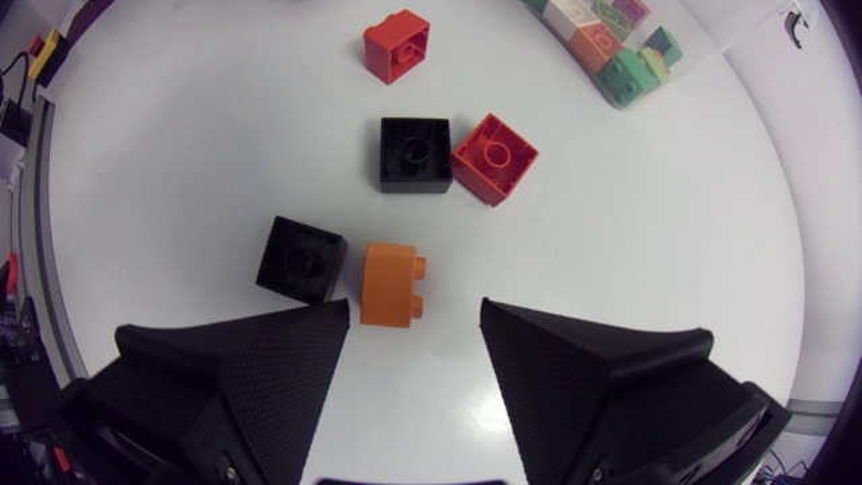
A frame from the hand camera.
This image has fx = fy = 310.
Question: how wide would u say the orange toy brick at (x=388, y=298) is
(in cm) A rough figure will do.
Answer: ~2 centimeters.

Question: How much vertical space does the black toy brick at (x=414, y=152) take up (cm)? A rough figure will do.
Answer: ~2 centimeters.

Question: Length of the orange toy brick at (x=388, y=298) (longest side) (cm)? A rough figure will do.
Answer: ~3 centimeters.

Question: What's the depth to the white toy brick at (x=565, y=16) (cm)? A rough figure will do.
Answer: ~16 centimeters.

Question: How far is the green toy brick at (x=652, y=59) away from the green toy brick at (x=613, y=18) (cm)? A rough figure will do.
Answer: ~4 centimeters.

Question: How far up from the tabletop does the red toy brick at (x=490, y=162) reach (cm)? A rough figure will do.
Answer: ~2 centimeters.

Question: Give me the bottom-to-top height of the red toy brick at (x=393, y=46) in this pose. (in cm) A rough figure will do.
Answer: ~3 centimeters.

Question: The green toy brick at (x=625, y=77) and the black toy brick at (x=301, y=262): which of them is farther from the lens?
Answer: The green toy brick.

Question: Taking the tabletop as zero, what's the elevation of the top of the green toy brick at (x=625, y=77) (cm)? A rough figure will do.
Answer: ~4 centimeters.

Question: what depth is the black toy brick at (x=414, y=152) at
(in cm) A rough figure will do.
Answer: ~14 centimeters.

